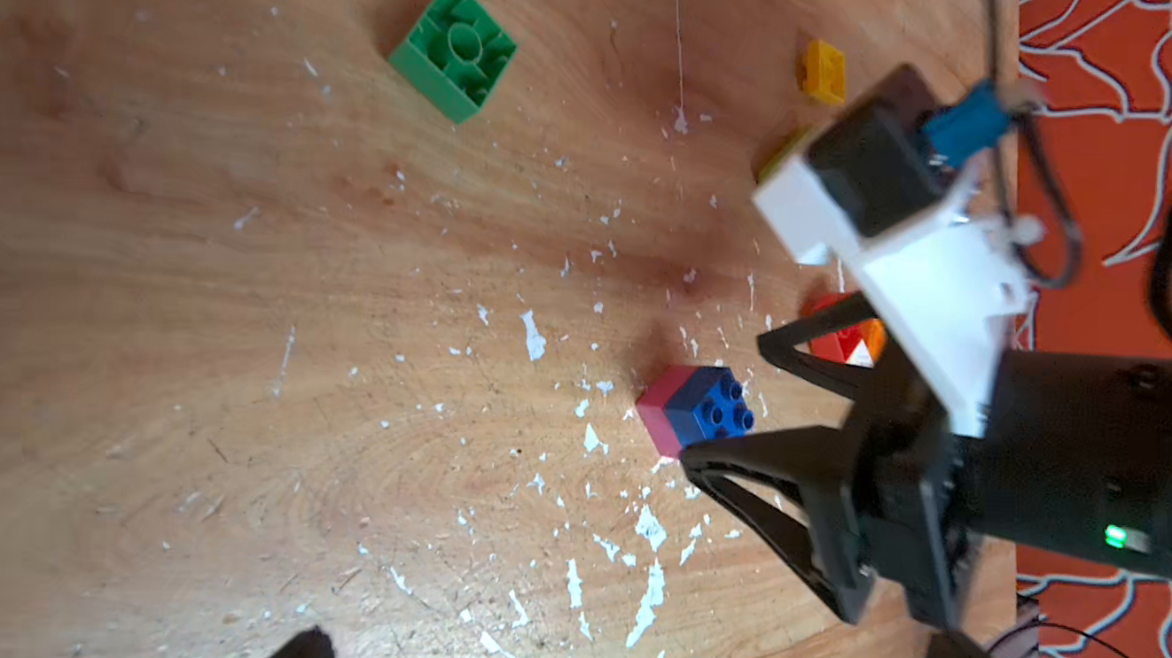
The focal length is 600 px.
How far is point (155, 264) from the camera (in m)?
0.171
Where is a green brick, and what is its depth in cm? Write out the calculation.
Location: (454, 54)
Edge pixels: (420, 92), (489, 16)
Apparent span = √((489 - 420)² + (92 - 16)²) = 103 px
Real span ≈ 3.8 cm
Distance from the camera = focal length · real span / apparent span = 600 · 3.8 / 103 = 22.1 cm
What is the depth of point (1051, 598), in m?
0.670
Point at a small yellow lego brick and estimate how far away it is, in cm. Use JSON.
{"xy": [826, 65], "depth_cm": 39.0}
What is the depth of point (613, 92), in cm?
28.7
